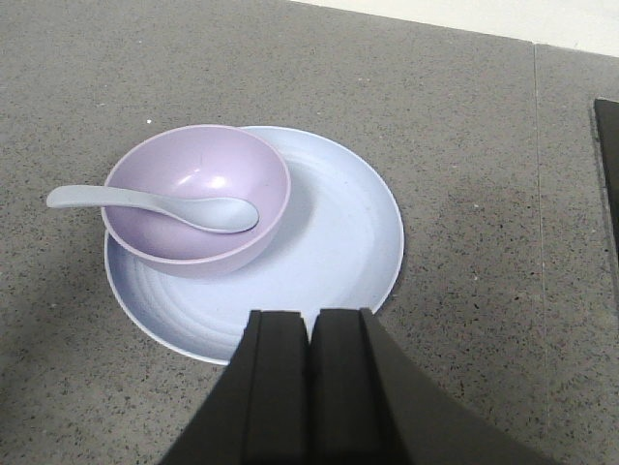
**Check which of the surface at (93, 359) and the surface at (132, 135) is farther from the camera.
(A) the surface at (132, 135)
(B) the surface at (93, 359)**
(A) the surface at (132, 135)

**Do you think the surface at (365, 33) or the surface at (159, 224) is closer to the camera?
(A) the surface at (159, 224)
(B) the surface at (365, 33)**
(A) the surface at (159, 224)

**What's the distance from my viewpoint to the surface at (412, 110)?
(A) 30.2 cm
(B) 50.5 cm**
(B) 50.5 cm

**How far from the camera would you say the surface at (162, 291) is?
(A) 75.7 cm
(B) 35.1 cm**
(B) 35.1 cm

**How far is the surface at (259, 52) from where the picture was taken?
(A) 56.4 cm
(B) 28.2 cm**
(A) 56.4 cm

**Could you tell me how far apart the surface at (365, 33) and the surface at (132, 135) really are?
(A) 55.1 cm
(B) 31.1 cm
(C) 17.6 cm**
(B) 31.1 cm

